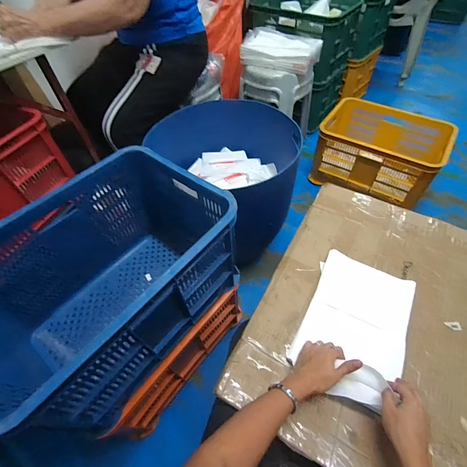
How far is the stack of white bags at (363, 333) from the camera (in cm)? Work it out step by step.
Opposite edges: (379, 270), (331, 395)
Physical size ~ 29.5 cm
Size in the image = sqrt((379 - 331)**2 + (395 - 270)**2) = 134 px
Focal length ~ 270 px
Depth = focal length * physical size / size in the image = 270 * 29.5 / 134 = 59.4 cm
